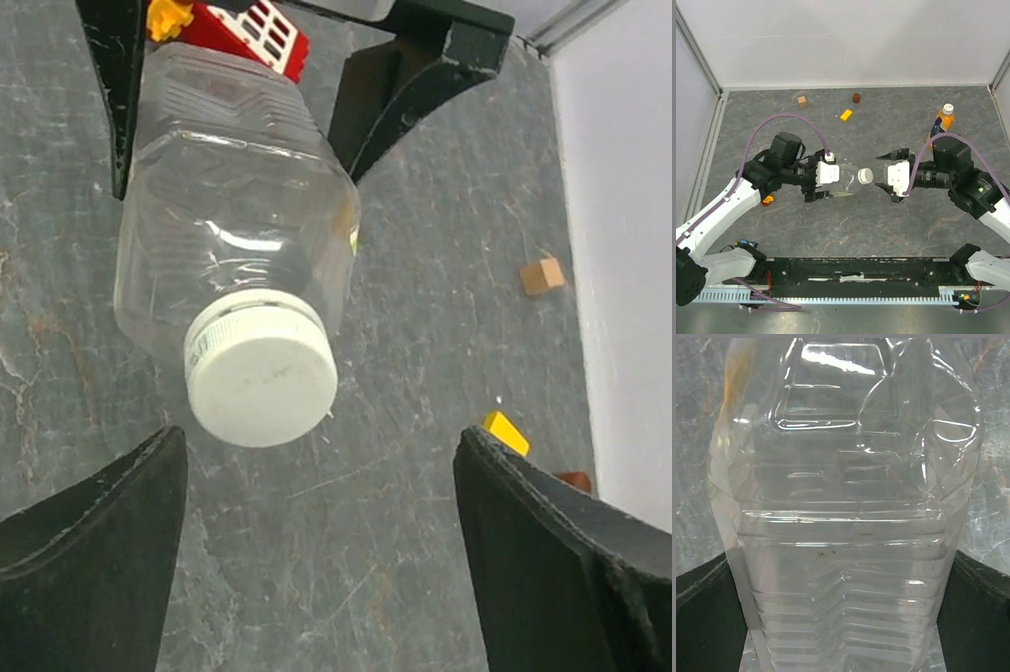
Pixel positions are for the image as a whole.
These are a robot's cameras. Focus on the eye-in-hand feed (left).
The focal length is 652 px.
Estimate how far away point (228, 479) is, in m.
0.434
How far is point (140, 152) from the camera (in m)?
0.214
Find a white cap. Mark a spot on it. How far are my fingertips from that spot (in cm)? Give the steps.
Where the fingertips would meet: pixel (320, 436), depth ≈ 15.0 cm
White cap: pixel (262, 388), depth ≈ 16.9 cm
Ahead = object depth - fingertip depth = 16.9 - 15.0 = 1.9 cm
Right of the fingertips ≈ -1.5 cm
Down from the fingertips ≈ -1.0 cm
Total distance = sqrt(ahead^2 + right^2 + down^2) = sqrt(1.9^2 + (-1.5)^2 + (-1.0)^2) = 2.6 cm
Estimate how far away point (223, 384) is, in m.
0.166
